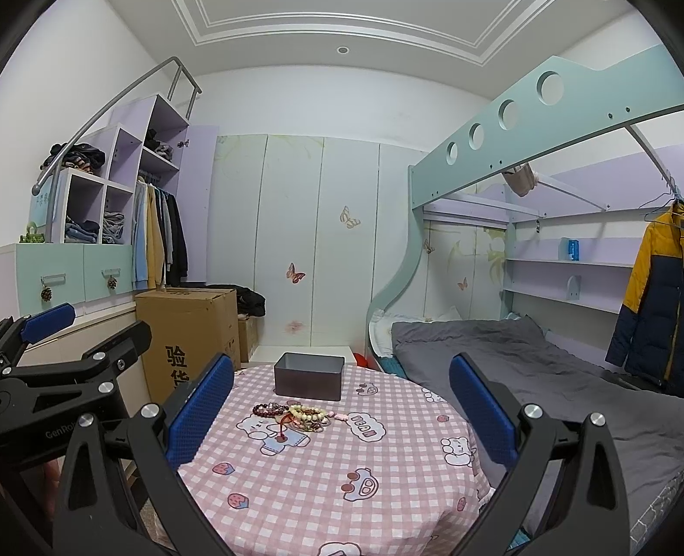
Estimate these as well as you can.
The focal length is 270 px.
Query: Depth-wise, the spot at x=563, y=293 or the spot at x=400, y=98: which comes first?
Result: The spot at x=563, y=293
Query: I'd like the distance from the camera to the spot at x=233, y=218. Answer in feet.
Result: 5.4 feet
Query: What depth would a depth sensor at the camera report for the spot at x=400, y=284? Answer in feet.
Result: 5.8 feet
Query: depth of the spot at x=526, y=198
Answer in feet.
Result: 5.4 feet
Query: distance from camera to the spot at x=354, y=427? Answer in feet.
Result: 1.4 feet
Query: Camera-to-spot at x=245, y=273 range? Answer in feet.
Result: 5.5 feet
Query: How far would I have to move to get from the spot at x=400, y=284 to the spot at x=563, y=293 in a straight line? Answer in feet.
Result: 3.7 feet
